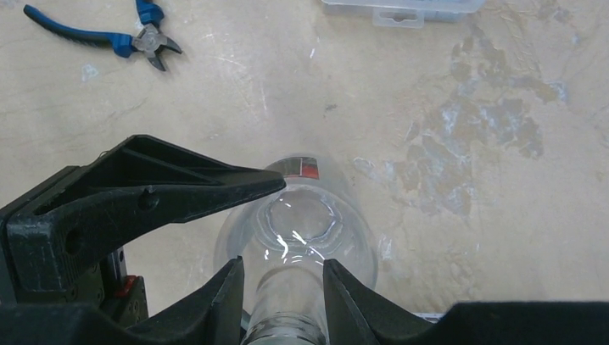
**Question:** What's the distance from my viewpoint to the surface at (608, 18) (cm)?
**Answer:** 34.1

**Question:** What's the distance from my viewpoint to the surface at (447, 76) (cm)?
**Answer:** 34.2

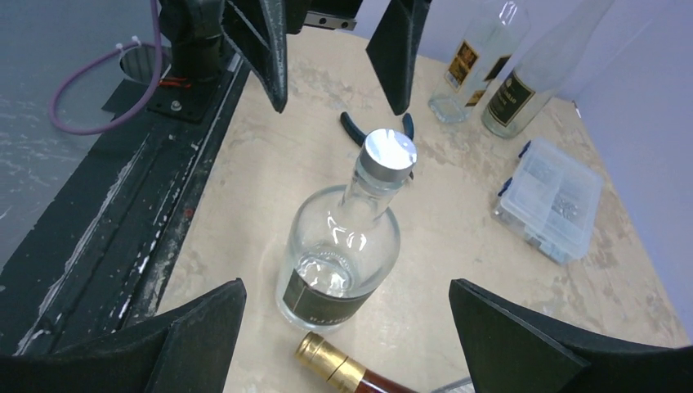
**Question:** What's the distance from my viewpoint to the surface at (574, 97) (cm)?
**Answer:** 84.5

**Question:** What's the distance from my viewpoint to the surface at (520, 362) (cm)?
**Answer:** 8.8

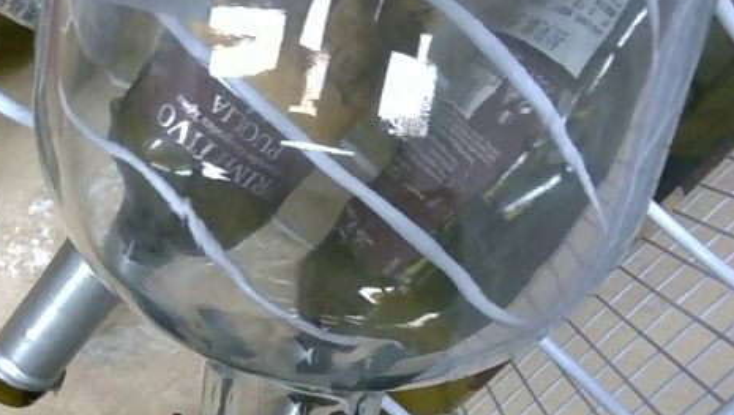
**Question:** What's the distance from my viewpoint to the surface at (444, 130) (cm)?
**Answer:** 8.3

**Question:** What's the distance from my viewpoint to the surface at (370, 248) (cm)?
**Answer:** 8.7

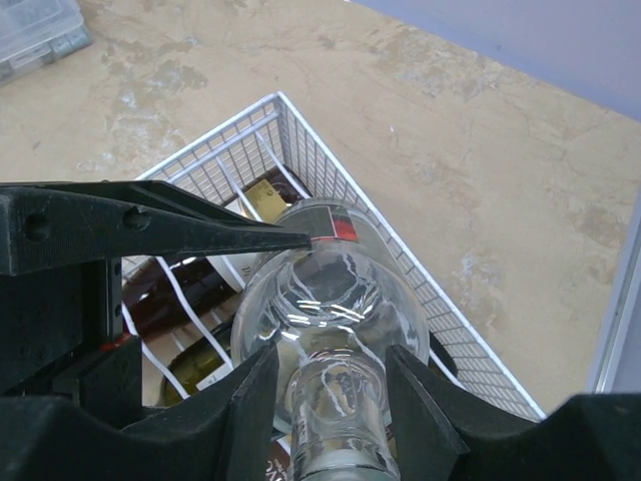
**Question:** What's the distance from my viewpoint to the surface at (296, 139) (cm)?
**Answer:** 36.5

**Question:** What's the distance from my viewpoint to the surface at (365, 83) (cm)?
**Answer:** 51.0

